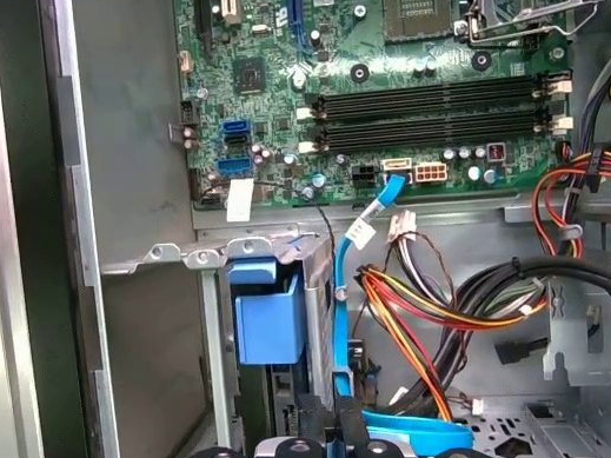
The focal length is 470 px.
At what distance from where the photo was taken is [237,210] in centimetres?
25.2

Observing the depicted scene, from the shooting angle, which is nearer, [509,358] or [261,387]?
[261,387]

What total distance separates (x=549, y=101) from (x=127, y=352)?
10.84 inches

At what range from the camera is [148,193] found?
26.8 cm

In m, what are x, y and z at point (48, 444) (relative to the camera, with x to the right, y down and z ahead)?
(-0.095, 0.080, 0.169)

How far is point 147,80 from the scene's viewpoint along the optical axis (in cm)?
27.5

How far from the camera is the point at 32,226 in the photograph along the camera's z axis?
0.165 m

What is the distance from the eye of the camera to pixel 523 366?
1.017 feet

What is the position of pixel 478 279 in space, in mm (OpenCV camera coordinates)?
(100, 29, 268)

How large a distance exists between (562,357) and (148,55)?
0.965 feet

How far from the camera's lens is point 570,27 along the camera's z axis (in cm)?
26.7

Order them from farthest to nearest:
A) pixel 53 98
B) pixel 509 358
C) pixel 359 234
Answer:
pixel 509 358 → pixel 359 234 → pixel 53 98

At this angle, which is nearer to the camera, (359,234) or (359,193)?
(359,234)

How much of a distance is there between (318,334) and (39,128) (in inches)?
4.97

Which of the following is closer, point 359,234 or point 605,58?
point 359,234

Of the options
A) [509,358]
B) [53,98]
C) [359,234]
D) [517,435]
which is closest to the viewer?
[53,98]

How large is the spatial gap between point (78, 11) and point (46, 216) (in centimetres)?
11.0

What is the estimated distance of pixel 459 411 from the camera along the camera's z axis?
1.025 feet

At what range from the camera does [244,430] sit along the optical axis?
0.181 meters

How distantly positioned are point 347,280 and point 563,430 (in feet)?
0.533

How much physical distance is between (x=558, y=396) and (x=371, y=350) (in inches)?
5.00

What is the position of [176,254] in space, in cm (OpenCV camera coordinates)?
(-4.8, 1.0, 17.3)

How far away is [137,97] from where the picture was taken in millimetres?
261
